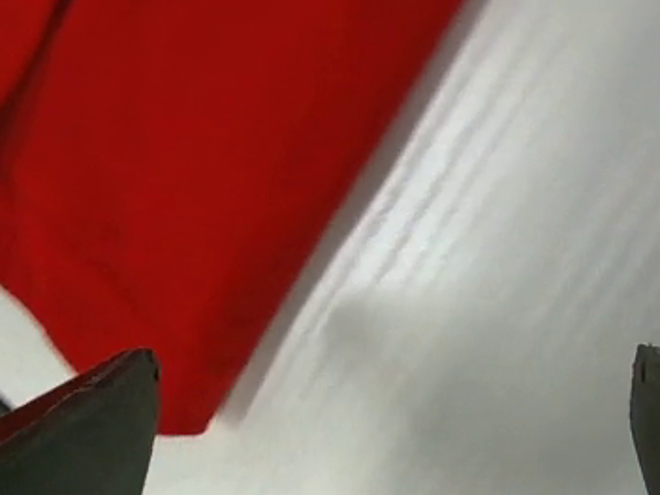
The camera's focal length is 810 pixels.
In this picture, how far from the camera is the red cloth at (170, 63)?
roughly 18.7 cm
From this vantage point, how far off is the spot at (307, 147)?
roughly 17.0 cm
Work out how far the spot at (228, 91) is from the camera's viewpoint.
roughly 17.9 cm
what is distance of the spot at (544, 168) to the camera
roughly 15.7 cm
Distance of the spot at (328, 317) from the lens?
roughly 18.1 cm
Is the spot at (256, 302) nearer than 8.4 cm to the camera or not?
no
